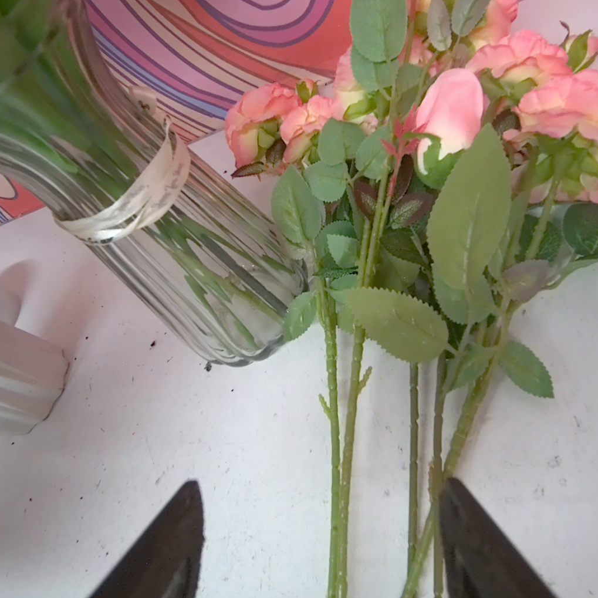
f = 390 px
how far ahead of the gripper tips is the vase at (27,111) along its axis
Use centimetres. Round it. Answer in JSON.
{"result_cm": 9}

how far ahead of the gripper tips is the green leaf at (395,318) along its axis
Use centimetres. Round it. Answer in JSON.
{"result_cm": 11}

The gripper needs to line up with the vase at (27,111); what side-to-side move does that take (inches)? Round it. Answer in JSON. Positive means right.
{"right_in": -4}

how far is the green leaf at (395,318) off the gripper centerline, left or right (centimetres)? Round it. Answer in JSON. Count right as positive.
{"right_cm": 4}

